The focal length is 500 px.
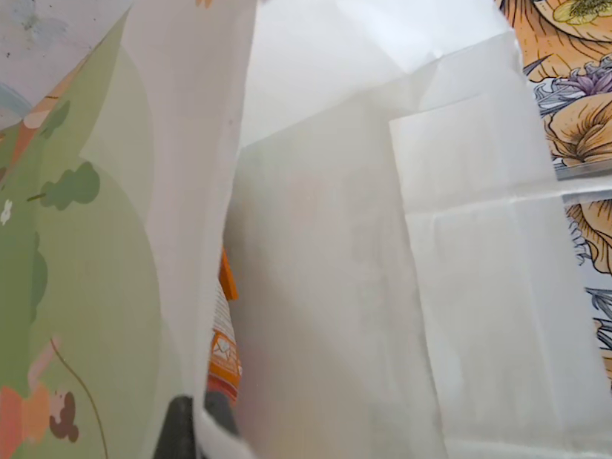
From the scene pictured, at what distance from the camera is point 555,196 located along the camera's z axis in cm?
19.3

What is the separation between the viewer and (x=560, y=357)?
190mm

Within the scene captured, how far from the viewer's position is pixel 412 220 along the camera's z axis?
22.0 centimetres

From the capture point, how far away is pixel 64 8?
326 mm

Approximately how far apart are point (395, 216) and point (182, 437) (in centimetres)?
15.5

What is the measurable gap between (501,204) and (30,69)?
0.289 m

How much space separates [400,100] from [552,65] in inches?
18.72

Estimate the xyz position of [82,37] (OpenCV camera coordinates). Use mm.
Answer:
(-166, -134, 335)

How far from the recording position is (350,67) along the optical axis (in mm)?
218

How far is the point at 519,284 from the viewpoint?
19.6 cm

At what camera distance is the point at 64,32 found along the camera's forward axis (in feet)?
1.063

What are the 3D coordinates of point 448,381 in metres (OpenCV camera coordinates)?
(0.048, 0.049, 0.206)

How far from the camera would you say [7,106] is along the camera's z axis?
28.5 centimetres

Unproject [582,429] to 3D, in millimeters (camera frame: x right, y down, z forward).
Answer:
(81, 55, 186)

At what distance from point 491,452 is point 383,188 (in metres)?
0.094

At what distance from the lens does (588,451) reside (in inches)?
7.24
